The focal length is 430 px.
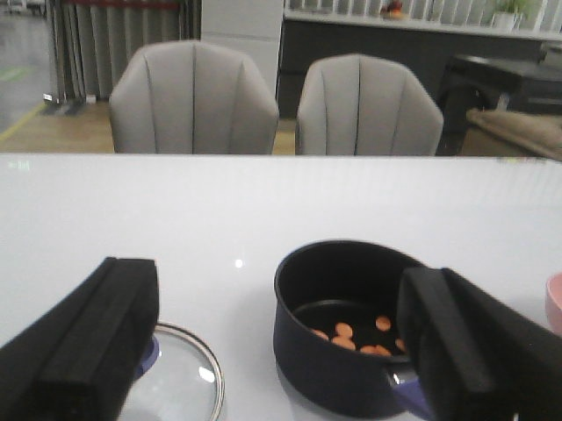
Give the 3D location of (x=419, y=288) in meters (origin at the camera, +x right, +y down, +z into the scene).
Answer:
(0.030, 0.021, 0.095)

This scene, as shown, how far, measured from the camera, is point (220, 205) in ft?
2.297

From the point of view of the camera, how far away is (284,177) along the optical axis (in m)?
0.823

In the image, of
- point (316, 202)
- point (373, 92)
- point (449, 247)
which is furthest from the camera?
point (373, 92)

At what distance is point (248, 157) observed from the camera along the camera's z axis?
0.898m

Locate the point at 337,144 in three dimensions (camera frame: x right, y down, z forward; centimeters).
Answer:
(18.2, -15.2, 139.7)

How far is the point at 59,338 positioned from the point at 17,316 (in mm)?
449

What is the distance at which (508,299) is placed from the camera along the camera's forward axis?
21.23 inches

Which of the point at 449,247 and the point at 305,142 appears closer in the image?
the point at 449,247

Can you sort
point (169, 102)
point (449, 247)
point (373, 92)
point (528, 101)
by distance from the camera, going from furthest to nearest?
point (528, 101) > point (373, 92) > point (169, 102) > point (449, 247)

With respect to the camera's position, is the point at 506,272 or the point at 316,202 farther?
the point at 316,202

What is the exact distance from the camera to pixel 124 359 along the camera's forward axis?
0.082 metres

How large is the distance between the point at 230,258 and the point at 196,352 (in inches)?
6.41

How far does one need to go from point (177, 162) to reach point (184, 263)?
33.8 cm

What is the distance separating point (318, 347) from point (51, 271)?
347 mm

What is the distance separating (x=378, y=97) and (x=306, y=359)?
1.153m

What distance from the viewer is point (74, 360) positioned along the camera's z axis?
0.071 metres

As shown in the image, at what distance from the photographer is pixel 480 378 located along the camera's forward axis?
0.240ft

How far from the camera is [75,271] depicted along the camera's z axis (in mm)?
516

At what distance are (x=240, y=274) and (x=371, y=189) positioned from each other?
372 mm

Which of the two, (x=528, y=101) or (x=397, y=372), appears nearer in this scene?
(x=397, y=372)

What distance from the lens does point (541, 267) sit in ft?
2.027

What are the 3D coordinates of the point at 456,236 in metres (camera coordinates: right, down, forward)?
(0.274, 0.071, 0.679)
